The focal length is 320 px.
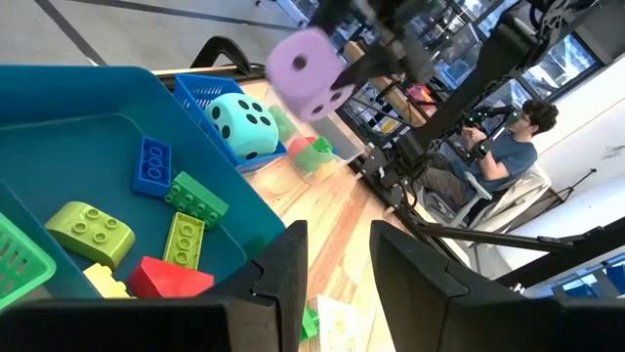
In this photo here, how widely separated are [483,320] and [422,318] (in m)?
0.02

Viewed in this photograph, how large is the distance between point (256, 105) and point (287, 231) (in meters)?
0.38

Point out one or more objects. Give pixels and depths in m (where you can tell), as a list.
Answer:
- teal dotted dice (242, 121): 0.399 m
- person (508, 147)

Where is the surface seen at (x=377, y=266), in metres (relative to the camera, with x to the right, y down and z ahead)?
(0.019, 0.027, 0.097)

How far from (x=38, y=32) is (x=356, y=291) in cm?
185.3

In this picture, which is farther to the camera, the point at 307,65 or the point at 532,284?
the point at 532,284

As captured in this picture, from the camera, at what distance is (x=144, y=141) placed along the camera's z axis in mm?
345

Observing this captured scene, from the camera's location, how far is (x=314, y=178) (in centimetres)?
57.7

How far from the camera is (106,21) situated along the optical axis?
71.65 inches

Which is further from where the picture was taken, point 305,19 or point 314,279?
point 305,19

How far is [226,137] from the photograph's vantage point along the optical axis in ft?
1.35

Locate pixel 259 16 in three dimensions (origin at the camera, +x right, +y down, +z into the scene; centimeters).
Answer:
(-63.6, -187.6, 362.7)

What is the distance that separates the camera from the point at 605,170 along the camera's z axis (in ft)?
11.47

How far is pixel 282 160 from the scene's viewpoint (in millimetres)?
563

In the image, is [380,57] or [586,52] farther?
[586,52]

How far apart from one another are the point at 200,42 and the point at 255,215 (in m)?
2.44

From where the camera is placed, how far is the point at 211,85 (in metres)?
0.46

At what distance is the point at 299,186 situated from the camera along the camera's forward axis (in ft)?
1.79
